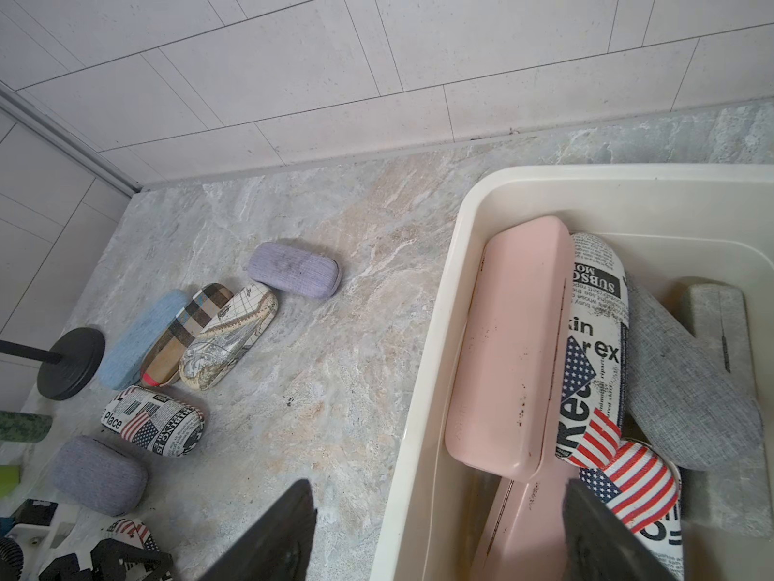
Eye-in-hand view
Input: how far to the cream storage box near (636, 174) from the fingertips
[cm] Round it. Leave out the unit.
Output: 23
